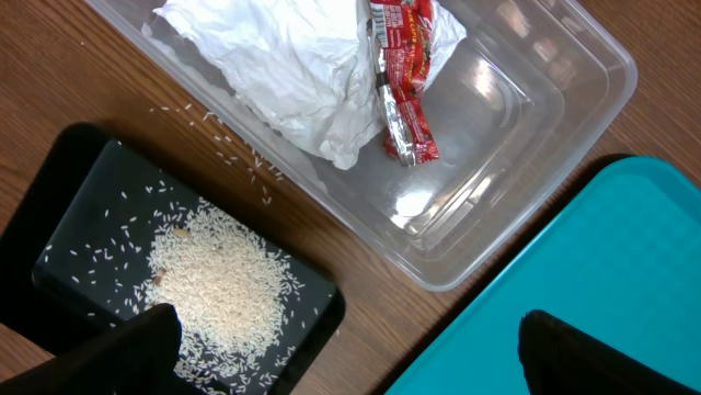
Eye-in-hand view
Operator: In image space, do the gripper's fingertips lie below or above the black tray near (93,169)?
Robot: Below.
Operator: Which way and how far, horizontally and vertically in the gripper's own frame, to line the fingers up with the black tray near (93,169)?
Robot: 9.2 inches to the left, 1.7 inches down.
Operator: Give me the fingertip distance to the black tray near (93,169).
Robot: 12.9 inches.
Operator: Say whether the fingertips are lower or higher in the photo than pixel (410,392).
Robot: Higher.
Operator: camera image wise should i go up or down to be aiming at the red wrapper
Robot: Up.
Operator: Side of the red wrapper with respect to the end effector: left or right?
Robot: Right.
